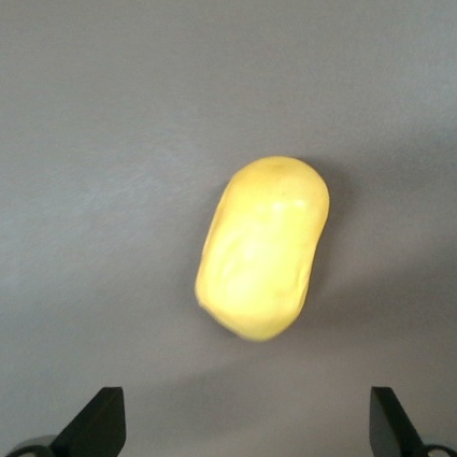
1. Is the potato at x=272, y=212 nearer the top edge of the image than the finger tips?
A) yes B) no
A
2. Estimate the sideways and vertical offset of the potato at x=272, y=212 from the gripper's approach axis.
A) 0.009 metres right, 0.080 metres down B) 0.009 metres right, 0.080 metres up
B
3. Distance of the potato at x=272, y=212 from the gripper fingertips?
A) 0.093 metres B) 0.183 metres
A
